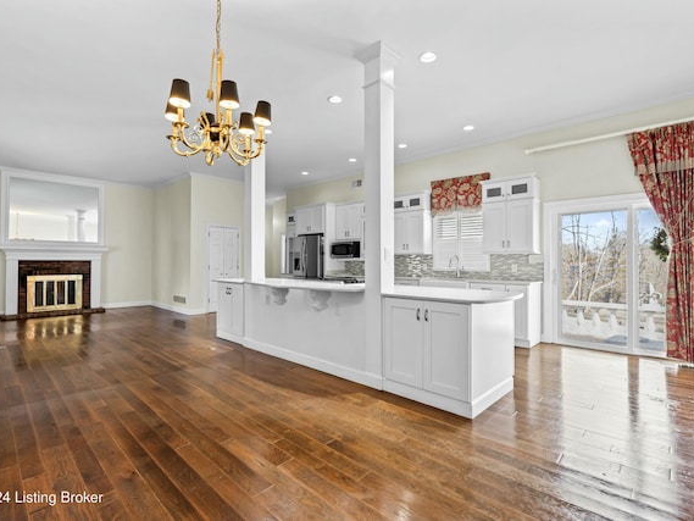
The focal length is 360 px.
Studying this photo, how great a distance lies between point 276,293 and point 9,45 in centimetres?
331

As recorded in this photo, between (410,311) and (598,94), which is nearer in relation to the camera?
(410,311)

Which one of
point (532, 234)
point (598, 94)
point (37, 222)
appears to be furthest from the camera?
point (37, 222)

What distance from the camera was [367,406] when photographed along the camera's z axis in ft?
9.61

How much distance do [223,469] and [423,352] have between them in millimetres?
1675

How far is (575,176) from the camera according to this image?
4800 mm

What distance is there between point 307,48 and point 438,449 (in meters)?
3.39

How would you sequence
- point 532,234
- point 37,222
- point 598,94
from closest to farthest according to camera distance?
point 598,94 < point 532,234 < point 37,222

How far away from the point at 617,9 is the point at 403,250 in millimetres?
4225

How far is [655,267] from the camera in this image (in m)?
4.37

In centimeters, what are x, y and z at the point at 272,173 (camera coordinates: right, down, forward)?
(-159, -186, 783)

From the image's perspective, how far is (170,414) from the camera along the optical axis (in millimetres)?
2814

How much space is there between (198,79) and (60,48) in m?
1.14

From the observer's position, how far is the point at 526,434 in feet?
7.95

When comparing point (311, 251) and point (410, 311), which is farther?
point (311, 251)

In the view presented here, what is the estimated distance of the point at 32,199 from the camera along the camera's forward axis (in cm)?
781

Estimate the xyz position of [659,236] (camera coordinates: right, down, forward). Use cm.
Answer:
(380, -30, 431)

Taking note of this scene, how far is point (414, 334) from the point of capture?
3.06 m

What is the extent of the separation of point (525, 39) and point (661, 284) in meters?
3.42

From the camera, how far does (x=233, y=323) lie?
524cm

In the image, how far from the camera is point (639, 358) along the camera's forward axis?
4242 mm

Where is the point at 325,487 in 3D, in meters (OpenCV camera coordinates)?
(-0.11, 1.18, 1.90)
